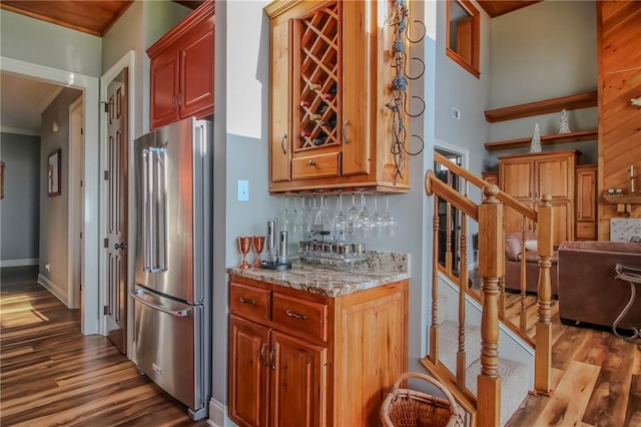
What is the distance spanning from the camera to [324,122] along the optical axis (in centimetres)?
195

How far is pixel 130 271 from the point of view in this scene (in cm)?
297

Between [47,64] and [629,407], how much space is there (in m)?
5.15

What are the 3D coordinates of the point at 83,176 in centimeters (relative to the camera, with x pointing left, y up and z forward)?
(232, 36, 354)

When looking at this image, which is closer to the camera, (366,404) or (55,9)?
(366,404)

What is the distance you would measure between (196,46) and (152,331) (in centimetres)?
194

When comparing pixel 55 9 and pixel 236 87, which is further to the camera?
pixel 55 9

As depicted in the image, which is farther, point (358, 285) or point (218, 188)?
point (218, 188)

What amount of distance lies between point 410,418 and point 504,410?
65 centimetres

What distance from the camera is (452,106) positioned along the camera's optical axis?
590 cm

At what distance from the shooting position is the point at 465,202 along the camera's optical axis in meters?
1.75

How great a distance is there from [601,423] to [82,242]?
427 cm

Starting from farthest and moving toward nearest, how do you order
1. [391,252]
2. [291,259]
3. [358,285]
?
[291,259] > [391,252] > [358,285]

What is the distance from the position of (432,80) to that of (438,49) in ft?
13.1

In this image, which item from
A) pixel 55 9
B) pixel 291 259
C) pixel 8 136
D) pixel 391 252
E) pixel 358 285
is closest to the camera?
pixel 358 285

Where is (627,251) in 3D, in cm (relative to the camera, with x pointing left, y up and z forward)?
(-315, -38, 370)

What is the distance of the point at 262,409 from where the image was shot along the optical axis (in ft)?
5.80

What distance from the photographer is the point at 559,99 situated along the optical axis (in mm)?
6340

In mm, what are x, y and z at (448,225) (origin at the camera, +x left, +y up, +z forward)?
(-1000, -90, 2828)

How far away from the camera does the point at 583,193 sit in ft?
19.6

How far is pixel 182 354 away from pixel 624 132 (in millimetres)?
6683

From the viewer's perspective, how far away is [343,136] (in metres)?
1.83

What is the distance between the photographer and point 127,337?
303 centimetres
